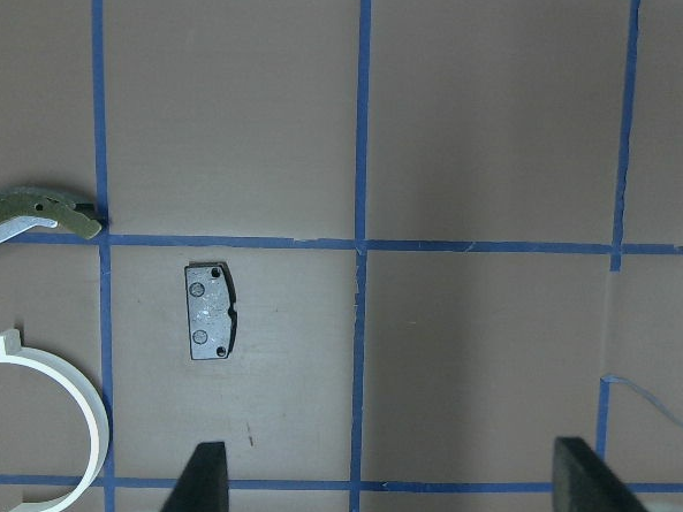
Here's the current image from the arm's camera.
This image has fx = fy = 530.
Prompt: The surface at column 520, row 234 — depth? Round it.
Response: Maybe 50 cm.

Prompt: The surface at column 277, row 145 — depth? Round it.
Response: Maybe 49 cm.

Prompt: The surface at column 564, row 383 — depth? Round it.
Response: Maybe 52 cm.

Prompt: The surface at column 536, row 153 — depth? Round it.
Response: Maybe 49 cm.

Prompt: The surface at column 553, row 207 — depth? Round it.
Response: Maybe 50 cm.

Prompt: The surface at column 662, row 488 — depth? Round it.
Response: Maybe 53 cm.

